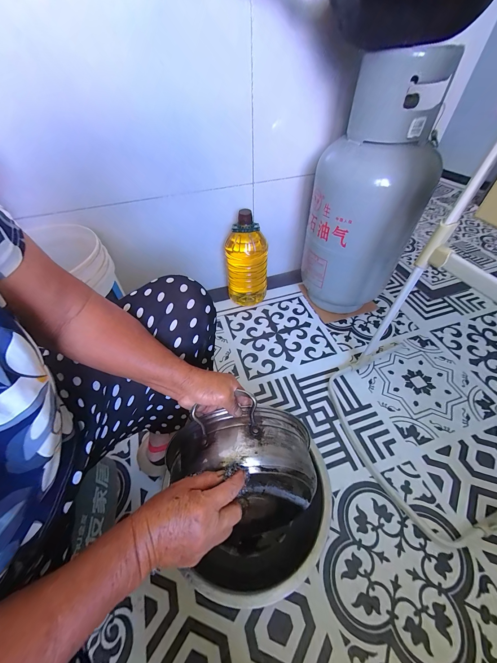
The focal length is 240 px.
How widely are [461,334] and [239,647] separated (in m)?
1.016

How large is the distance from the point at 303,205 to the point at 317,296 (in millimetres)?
344

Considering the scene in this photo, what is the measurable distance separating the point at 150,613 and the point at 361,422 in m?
0.614

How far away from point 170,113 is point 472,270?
784 millimetres

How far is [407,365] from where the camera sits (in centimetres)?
77.6

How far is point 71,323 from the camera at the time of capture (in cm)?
30.5

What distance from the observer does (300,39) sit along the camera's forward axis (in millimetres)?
547

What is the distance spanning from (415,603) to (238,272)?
92.7 cm

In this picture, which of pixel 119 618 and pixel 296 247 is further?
pixel 296 247

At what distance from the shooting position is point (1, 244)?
216 millimetres

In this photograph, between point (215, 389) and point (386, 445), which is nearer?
point (215, 389)

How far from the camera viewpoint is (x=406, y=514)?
541mm

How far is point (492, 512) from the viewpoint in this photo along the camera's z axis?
1.748 feet

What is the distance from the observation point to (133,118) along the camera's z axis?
641 millimetres

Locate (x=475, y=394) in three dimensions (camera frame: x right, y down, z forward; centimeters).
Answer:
(65.7, 18.2, 70.2)

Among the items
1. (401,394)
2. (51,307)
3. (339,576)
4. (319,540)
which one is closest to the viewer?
(51,307)

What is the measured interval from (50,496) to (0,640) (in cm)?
11.6

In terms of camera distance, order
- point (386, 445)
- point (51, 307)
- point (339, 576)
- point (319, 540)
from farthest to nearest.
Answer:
point (386, 445) > point (339, 576) > point (319, 540) > point (51, 307)

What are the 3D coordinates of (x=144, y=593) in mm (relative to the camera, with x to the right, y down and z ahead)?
(-206, 522, 483)

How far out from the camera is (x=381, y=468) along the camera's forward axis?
0.598 m

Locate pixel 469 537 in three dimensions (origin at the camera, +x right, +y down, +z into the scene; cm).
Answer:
(46.2, 43.0, 50.7)

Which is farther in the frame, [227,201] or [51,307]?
[227,201]

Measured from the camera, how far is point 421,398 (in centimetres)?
70.7
